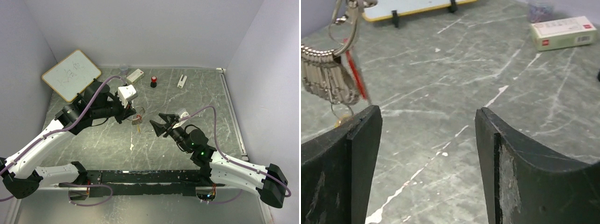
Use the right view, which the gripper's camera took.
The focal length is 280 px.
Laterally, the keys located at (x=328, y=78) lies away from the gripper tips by 2.7in left.
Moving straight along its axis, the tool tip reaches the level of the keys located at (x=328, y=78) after 1.3in.
